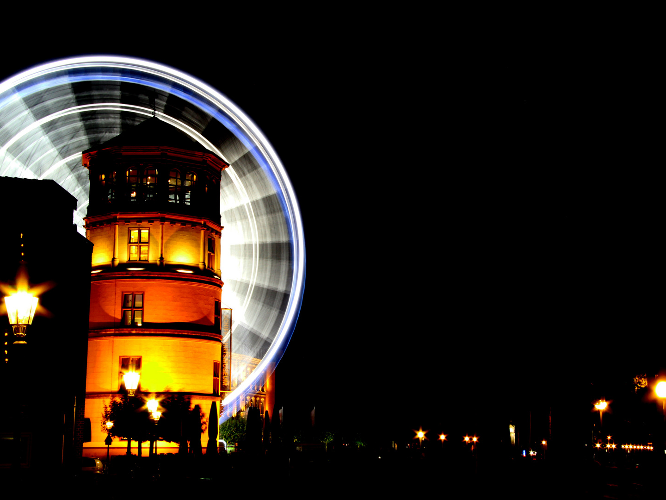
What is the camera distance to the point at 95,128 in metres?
56.9

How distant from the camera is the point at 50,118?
1975 inches

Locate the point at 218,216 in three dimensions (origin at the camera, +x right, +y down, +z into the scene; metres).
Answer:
(-8.64, -2.54, 58.34)

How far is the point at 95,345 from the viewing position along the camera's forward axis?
5365cm

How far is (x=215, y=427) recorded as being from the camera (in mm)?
46114

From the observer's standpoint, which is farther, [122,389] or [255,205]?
[255,205]

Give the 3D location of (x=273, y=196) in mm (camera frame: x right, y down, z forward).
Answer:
(-4542, -4084, 58405)

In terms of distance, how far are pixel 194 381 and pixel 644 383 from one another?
3344 centimetres

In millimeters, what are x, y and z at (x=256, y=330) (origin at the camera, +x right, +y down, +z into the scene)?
(-5720, 6034, 57886)

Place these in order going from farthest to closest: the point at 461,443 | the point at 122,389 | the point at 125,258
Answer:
1. the point at 461,443
2. the point at 125,258
3. the point at 122,389

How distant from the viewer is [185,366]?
5409 centimetres

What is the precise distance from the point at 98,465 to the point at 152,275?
14.9m

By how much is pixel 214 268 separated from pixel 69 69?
17.7 m

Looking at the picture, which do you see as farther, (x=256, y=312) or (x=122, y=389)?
(x=256, y=312)

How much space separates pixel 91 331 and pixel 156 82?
1771 centimetres

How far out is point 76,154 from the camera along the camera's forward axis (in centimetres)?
5712

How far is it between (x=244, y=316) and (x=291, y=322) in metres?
8.11

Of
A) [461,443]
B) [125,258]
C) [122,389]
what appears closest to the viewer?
[122,389]

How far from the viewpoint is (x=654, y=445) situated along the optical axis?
20.4 meters

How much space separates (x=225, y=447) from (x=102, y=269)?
24.1 metres

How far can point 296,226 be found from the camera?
2088 inches

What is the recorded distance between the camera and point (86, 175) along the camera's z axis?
198 feet

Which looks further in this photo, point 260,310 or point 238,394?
point 260,310
